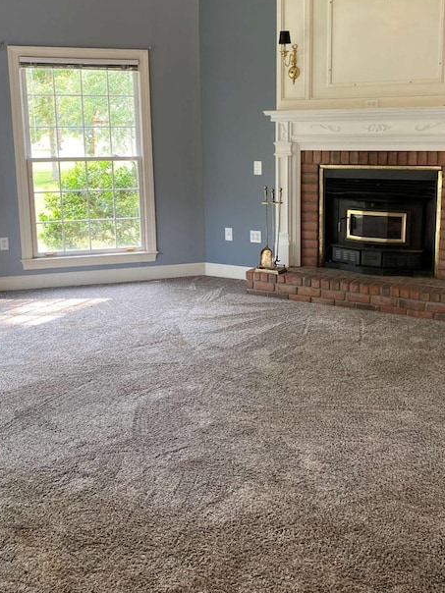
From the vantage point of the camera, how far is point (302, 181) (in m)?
5.10

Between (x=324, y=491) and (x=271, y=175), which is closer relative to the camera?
(x=324, y=491)

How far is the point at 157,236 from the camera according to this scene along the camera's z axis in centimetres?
565

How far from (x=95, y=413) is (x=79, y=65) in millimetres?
3443

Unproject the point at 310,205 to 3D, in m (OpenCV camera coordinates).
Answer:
(0.79, -0.81, 5.12)

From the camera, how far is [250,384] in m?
3.30

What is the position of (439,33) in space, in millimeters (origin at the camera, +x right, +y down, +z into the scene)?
(1676, -2030, 4261)

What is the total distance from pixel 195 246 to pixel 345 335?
7.28 ft

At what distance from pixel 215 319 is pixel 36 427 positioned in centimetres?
182

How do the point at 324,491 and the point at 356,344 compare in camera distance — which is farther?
the point at 356,344

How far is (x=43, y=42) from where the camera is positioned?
502 centimetres

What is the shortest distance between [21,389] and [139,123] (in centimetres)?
293

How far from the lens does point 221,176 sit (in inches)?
217

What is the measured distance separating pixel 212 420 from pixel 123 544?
0.91 m

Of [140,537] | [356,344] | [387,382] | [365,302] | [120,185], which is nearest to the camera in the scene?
[140,537]

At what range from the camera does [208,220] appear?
225 inches

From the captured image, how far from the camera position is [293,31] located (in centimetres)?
484

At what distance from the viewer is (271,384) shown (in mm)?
3295

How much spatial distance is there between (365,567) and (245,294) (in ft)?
11.0

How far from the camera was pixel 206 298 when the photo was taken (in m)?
5.02

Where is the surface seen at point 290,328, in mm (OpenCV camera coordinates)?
(492, 227, 4213)

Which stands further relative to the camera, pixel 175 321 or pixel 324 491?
pixel 175 321

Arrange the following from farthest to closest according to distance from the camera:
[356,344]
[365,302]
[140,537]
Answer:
[365,302], [356,344], [140,537]
